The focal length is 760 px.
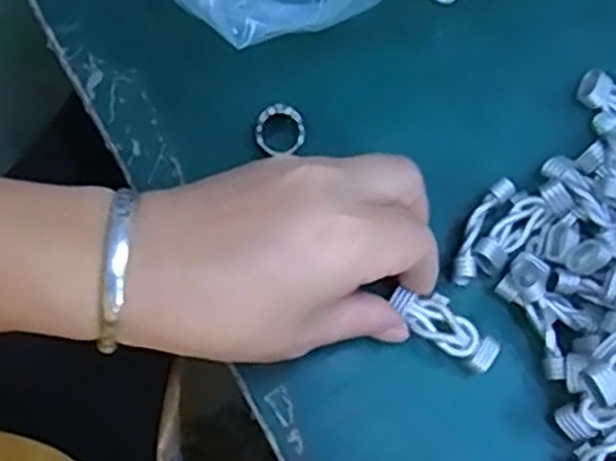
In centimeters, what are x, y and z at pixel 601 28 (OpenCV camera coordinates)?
(12.6, -8.6, 34.4)

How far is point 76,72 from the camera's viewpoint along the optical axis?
1.083 ft

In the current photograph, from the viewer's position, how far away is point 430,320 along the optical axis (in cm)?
29.7

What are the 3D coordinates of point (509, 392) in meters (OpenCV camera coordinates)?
(0.079, 0.064, 0.300)

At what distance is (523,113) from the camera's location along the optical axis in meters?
0.330

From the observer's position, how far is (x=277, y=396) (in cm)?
29.9

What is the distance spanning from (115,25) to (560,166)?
0.654 feet

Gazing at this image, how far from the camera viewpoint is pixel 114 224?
0.243 meters

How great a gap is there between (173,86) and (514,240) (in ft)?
0.515

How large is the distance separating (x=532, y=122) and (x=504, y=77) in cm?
2.4

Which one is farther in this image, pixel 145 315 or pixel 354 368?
pixel 354 368

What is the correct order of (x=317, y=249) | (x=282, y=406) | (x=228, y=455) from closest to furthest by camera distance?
(x=317, y=249), (x=282, y=406), (x=228, y=455)

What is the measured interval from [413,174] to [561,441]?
4.79 inches

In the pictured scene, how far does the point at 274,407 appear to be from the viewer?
0.297m

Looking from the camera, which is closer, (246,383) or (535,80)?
(246,383)

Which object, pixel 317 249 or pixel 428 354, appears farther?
pixel 428 354

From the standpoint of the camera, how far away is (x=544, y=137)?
326mm

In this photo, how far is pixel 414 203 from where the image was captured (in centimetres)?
28.0

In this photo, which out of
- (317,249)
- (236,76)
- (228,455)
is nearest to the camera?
(317,249)

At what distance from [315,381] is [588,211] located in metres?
0.127

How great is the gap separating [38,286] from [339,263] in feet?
0.314

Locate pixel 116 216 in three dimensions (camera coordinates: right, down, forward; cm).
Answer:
(-6.2, -0.5, 24.5)

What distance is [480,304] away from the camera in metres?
0.313
